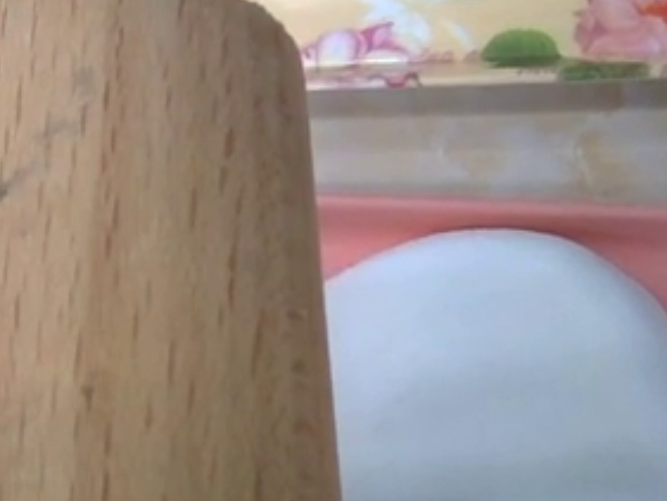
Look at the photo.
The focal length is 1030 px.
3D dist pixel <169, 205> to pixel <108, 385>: 1.3 centimeters
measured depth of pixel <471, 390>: 21.0 centimeters
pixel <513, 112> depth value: 23.0 centimeters
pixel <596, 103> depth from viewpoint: 22.8 centimeters
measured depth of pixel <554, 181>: 22.6 centimeters
